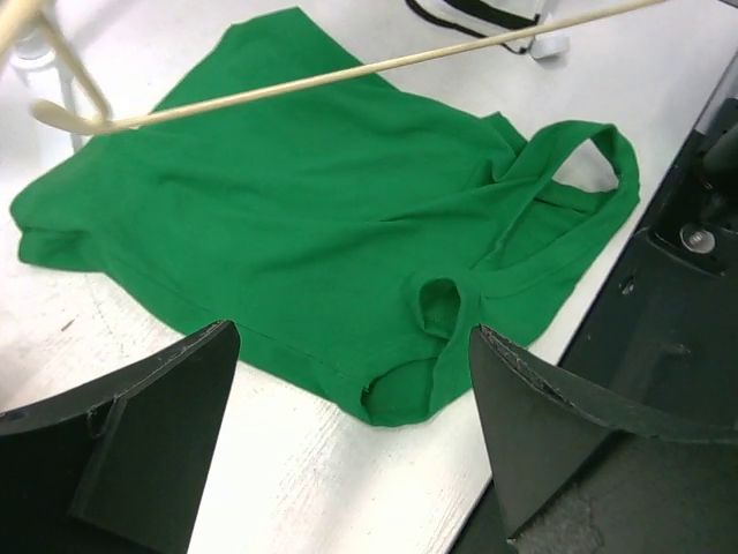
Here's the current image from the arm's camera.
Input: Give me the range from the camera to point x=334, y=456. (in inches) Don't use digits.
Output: thirteen inches
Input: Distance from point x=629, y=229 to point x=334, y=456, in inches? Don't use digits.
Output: thirteen inches
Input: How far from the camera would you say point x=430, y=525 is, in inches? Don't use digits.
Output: thirteen inches
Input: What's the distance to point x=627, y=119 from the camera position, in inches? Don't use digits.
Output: eighteen inches
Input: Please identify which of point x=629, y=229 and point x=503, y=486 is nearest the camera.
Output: point x=503, y=486
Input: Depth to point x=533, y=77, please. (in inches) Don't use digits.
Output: nineteen inches
